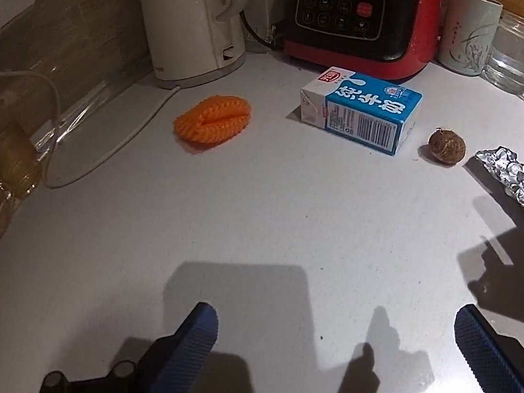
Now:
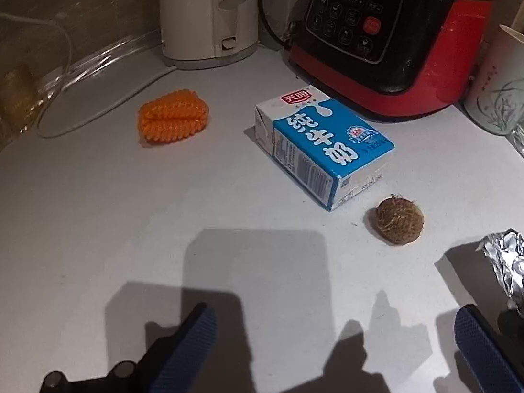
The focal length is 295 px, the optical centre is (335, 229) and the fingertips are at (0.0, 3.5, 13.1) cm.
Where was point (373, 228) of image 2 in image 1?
[429, 158]
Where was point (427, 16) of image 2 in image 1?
out of view
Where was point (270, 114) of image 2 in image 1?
[319, 91]
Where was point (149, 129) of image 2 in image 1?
[204, 132]
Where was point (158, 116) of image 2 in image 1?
[208, 118]
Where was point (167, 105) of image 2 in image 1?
[216, 106]
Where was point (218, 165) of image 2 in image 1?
[282, 146]
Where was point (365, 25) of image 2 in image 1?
[358, 10]
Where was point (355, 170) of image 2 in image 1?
[408, 116]
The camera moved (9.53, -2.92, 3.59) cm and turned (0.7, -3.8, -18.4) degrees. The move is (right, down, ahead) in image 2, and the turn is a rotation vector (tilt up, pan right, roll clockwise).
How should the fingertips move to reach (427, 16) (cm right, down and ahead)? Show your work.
Same point in image 1: out of view, so can't triangulate
Depth by eye ≈ 21.0 cm
Right of the camera ≈ 8.5 cm
Down from the camera ≈ -19.8 cm
Offset = (right, down, depth) - fingertips = (8.5, -19.8, 21.0) - (0.0, 3.5, 13.1) = (8.5, -23.3, 7.9) cm
If I closed now, would that point be between the fingertips? no
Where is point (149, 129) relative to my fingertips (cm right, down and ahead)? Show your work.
Same point in image 1: (204, 132)
Lens distortion: too large to triangulate
Depth by eye ≈ 21.6 cm
Right of the camera ≈ -16.7 cm
Down from the camera ≈ -9.0 cm
Offset = (right, down, depth) - fingertips = (-16.7, -9.0, 21.6) - (0.0, 3.5, 13.1) = (-16.7, -12.5, 8.5) cm
If I closed now, would that point be between the fingertips? no
